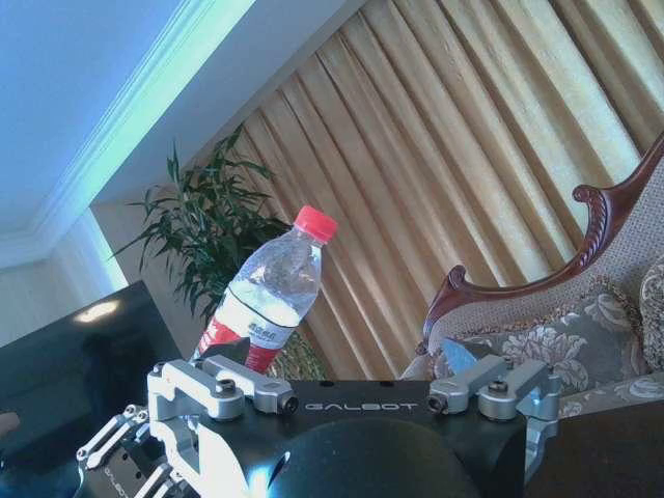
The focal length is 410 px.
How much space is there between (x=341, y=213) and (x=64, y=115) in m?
1.619

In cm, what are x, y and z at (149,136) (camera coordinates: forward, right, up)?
(224.2, -98.5, 63.8)

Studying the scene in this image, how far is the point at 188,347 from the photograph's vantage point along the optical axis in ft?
8.816

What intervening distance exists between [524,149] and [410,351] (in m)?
1.347

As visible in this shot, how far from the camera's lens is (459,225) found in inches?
88.40

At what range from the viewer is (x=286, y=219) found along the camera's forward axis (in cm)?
280.1

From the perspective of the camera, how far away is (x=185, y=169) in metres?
2.916

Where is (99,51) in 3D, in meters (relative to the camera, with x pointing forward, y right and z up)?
(1.845, -1.047, 0.917)

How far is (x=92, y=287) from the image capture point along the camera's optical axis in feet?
9.222

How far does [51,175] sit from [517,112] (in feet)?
8.989

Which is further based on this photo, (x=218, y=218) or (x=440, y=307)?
(x=218, y=218)

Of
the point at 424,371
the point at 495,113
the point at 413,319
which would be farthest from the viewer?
the point at 413,319

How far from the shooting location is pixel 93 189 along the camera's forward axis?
99.60 inches

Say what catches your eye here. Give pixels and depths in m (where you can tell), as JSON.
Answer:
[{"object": "bottle", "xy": [271, 295]}, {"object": "curtain", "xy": [457, 157], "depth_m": 2.170}]

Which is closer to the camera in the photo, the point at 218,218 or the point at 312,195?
the point at 218,218

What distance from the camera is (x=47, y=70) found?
1.793 m

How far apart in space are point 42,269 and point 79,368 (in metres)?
1.216

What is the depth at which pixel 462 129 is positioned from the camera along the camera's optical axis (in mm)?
2123
